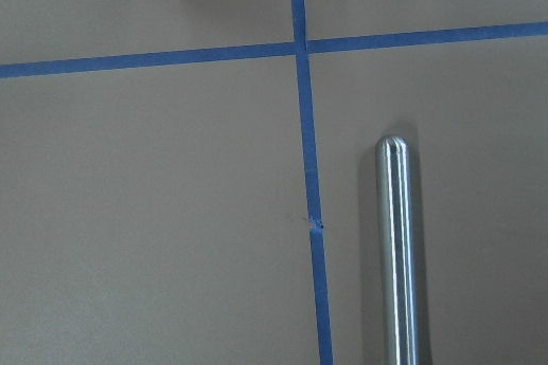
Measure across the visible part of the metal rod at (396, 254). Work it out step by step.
Real size ≈ 2.3 cm
Edges: (381, 255), (413, 254)
Size in the image = √((413 - 381)² + (255 - 254)²) = 32 px
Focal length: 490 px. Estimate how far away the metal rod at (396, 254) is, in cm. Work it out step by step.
Distance from the camera = focal length × real size / size in the image = 490 × 2.3 / 32 = 35.2 cm
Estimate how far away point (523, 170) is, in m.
0.374
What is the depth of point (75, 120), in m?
0.373
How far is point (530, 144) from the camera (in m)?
0.373
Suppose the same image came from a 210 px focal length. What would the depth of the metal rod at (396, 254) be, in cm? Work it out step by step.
Distance from the camera = focal length × real size / size in the image = 210 × 2.3 / 32 = 15.1 cm
